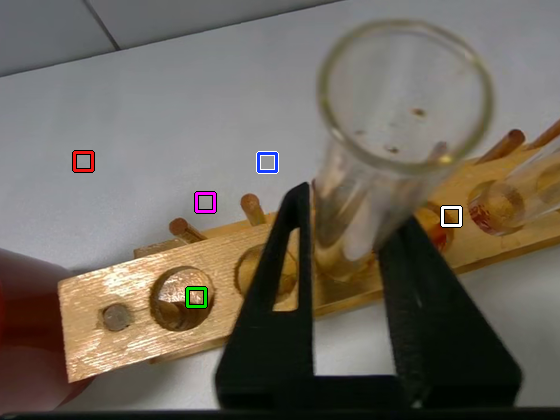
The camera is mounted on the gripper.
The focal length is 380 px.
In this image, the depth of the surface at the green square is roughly 13.5 cm.
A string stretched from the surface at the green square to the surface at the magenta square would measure 11.2 cm.
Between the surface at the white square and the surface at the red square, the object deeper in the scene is the surface at the red square.
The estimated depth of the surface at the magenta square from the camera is 24.0 cm.
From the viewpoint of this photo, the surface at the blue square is 24.5 cm away.
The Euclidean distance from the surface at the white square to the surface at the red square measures 23.1 cm.
